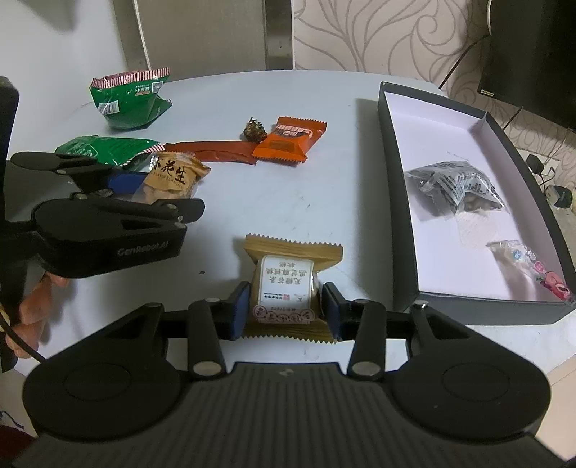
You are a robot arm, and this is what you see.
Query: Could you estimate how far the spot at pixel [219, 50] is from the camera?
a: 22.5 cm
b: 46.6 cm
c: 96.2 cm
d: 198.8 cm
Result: b
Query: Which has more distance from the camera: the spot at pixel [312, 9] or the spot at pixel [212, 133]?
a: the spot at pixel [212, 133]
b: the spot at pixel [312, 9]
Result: b
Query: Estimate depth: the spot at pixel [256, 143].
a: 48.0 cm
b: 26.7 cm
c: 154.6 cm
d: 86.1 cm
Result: b
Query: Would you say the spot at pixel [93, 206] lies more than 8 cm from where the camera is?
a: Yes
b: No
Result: a
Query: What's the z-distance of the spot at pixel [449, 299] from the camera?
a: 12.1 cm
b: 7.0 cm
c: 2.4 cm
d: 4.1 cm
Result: a
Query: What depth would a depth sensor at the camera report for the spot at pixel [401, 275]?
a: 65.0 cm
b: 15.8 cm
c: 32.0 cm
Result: b
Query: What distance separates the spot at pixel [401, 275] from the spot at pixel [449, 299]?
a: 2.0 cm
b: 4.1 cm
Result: b
